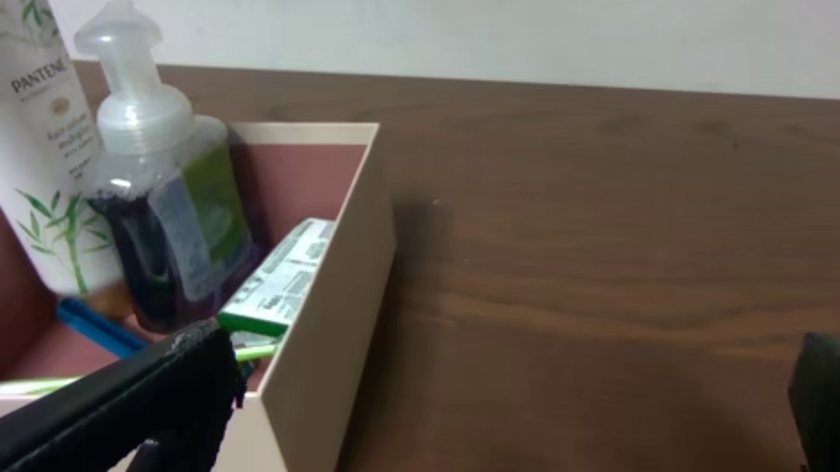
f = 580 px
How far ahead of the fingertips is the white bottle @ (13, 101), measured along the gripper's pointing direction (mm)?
174 mm
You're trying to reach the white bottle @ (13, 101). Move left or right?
left
